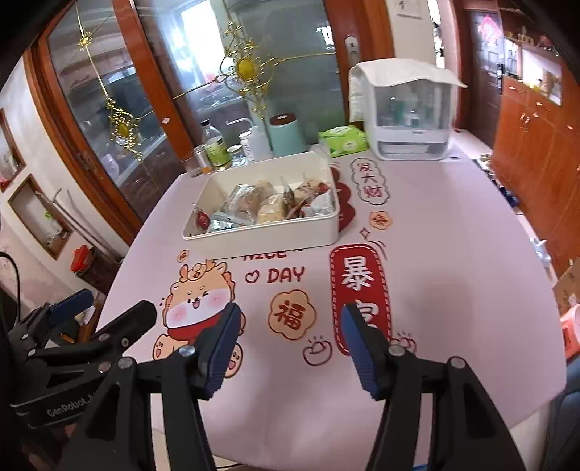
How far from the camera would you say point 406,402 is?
0.051m

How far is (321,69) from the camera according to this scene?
0.536 metres

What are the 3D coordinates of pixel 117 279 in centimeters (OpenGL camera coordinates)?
(-52.8, -9.3, -52.0)

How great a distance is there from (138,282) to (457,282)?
732 millimetres

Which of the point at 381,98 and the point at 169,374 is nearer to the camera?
the point at 169,374

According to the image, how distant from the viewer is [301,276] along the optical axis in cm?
39.8

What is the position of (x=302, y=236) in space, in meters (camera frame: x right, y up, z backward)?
(0.021, 0.023, -0.402)

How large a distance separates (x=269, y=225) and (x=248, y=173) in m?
0.255

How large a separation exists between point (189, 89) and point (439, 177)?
0.867 meters

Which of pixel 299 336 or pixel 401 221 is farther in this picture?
pixel 401 221

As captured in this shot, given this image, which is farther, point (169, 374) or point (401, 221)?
point (401, 221)

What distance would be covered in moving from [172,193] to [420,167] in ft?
2.818

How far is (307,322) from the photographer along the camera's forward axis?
1.120 ft

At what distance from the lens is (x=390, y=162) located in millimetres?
566

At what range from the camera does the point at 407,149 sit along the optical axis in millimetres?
532

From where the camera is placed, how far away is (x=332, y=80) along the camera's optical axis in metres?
0.567

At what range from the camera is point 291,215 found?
40.5cm

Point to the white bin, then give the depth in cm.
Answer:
[264,237], 40.5 cm
